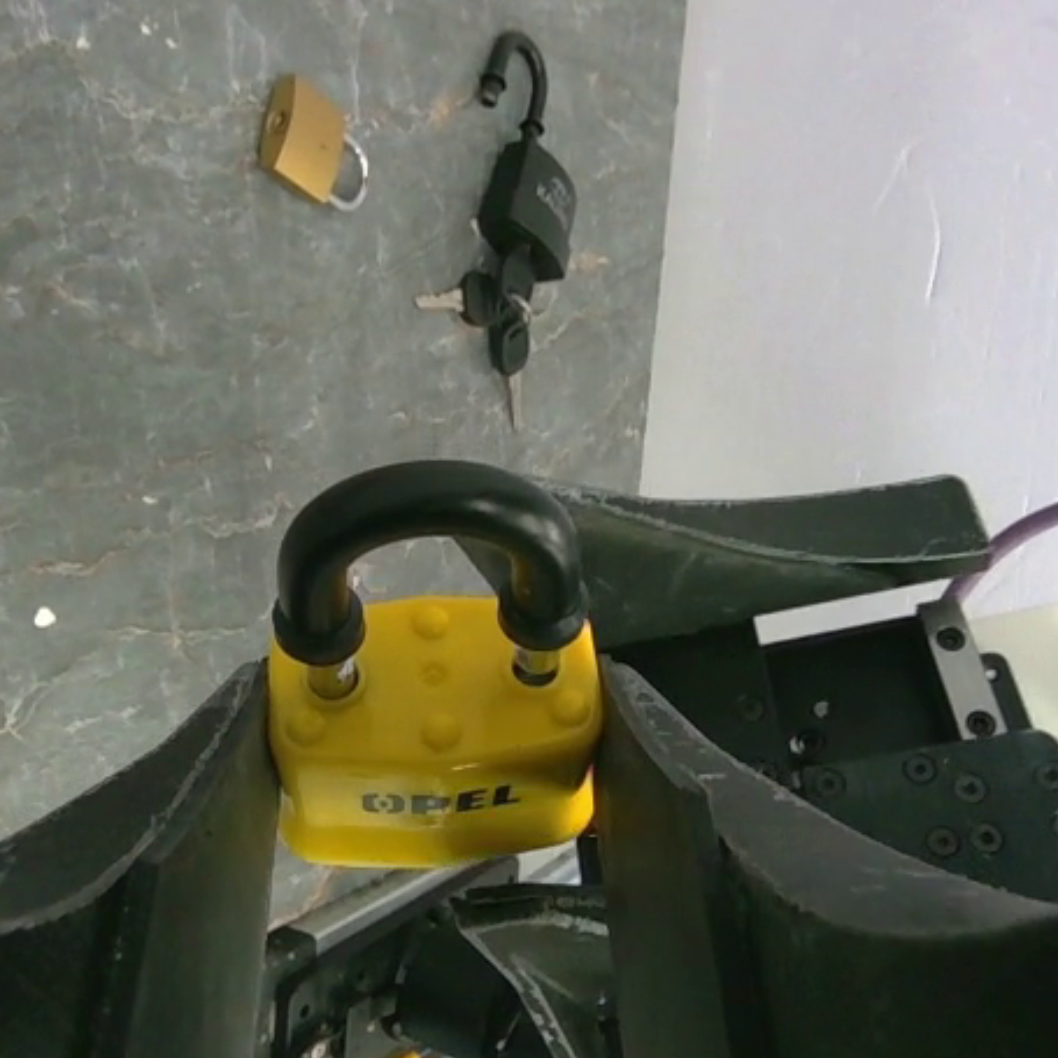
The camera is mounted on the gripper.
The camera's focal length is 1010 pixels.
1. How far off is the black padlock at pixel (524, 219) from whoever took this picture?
Approximately 48.6 cm.
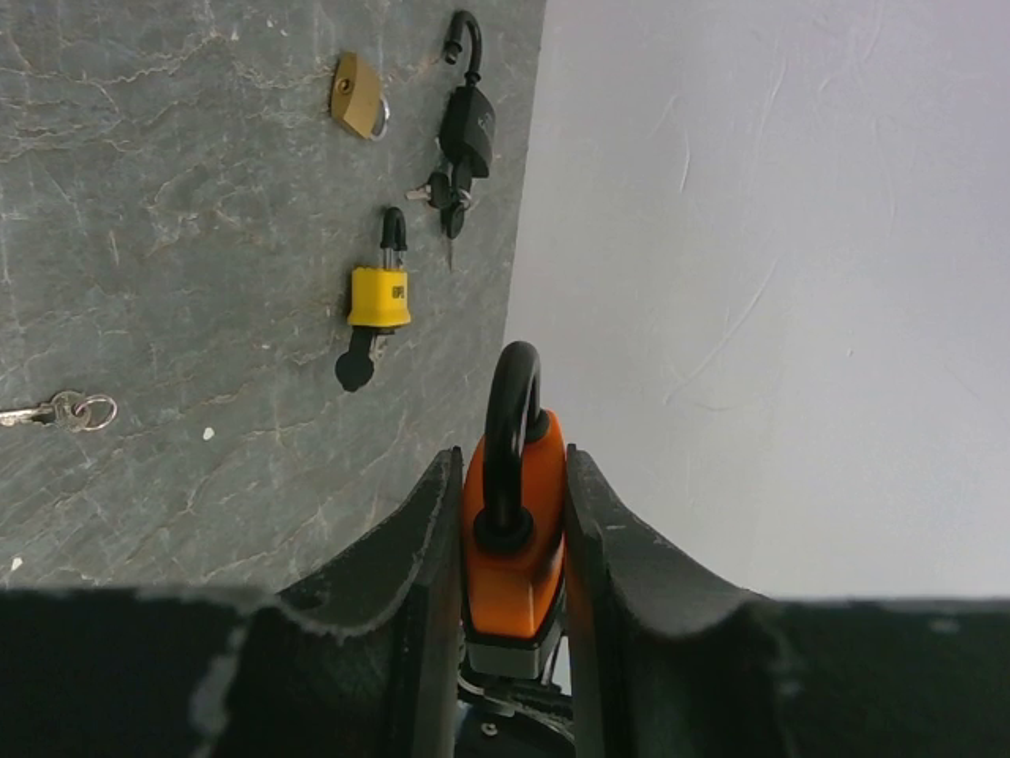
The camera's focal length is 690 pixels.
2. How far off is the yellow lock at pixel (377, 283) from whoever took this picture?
Approximately 41.5 cm.
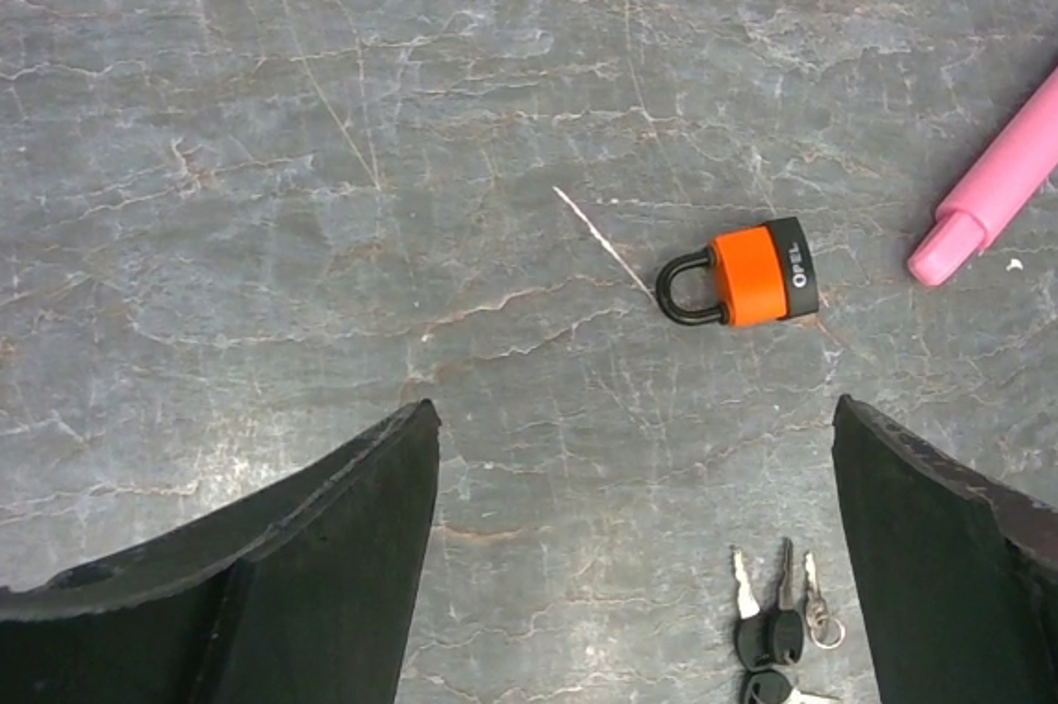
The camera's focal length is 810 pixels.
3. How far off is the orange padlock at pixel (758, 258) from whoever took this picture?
Approximately 36.0 cm.
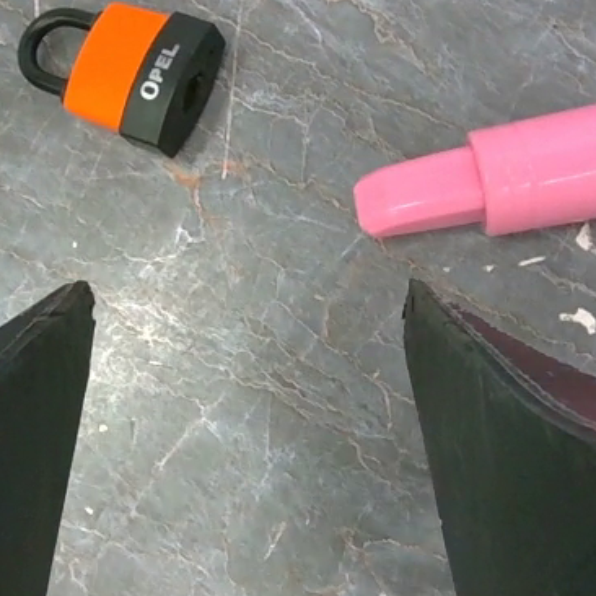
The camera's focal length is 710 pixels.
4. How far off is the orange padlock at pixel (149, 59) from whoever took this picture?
Approximately 22.8 cm.
